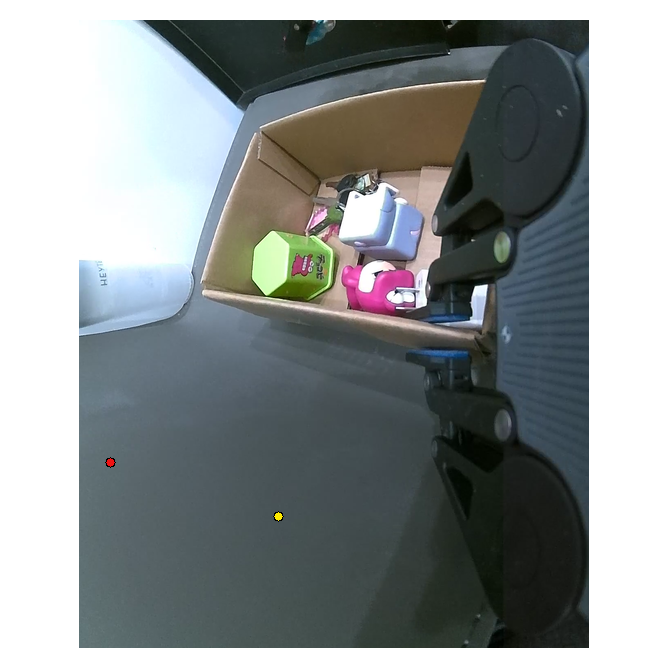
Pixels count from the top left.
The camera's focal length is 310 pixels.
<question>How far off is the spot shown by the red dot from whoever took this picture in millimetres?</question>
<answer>106</answer>
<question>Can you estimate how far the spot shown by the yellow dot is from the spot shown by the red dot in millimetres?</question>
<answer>82</answer>
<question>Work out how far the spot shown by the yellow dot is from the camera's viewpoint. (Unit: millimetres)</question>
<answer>104</answer>
